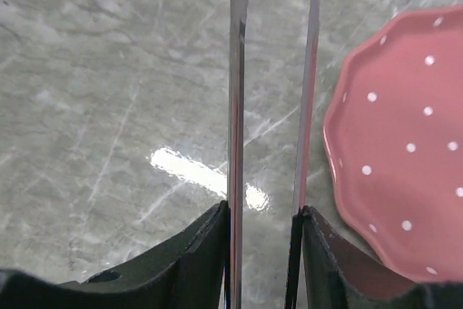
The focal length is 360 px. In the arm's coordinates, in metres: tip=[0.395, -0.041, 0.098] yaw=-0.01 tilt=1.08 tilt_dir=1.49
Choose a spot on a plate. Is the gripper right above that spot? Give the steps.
Plate: at (447, 132)
Spot straight below the gripper: (255, 222)
Gap right in the image ≈ 0.130 m
Gap up in the image ≈ 0.062 m
Image right, in the arm's axes = (cos(yaw), sin(yaw)) = (cos(-0.01), sin(-0.01)) = (1.000, -0.010)
Image up, in the arm's axes = (-sin(yaw), cos(yaw)) = (0.010, 1.000)
Move = gap right * image right + gap up * image up = 0.130 * (1.000, -0.010) + 0.062 * (0.010, 1.000) = (0.131, 0.061) m
Goal = tip + move = (0.395, -0.041) + (0.131, 0.061) = (0.526, 0.020) m
Distance to move = sqrt(0.131^2 + 0.061^2) = 0.145 m
Lined up (within 0.02 m)? 0.145 >= 0.02, so no
